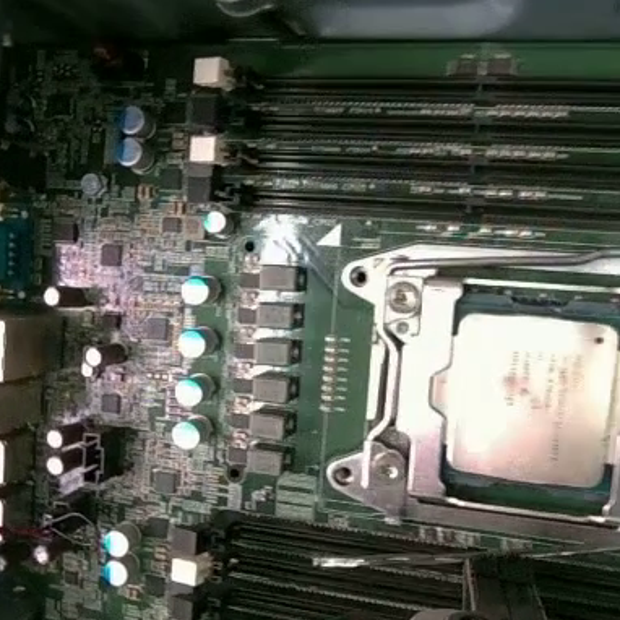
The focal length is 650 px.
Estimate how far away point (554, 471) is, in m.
0.162
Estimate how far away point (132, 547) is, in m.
0.194
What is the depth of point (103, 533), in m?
0.202
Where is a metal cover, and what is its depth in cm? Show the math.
Location: (531, 380)
Edges: (519, 481), (540, 317)
Size in the image = √((540 − 519)² + (481 − 317)²) = 165 px
Physical size ≈ 4.2 cm
Depth = focal length × physical size ÷ size in the image = 650 × 4.2 ÷ 165 = 16.5 cm
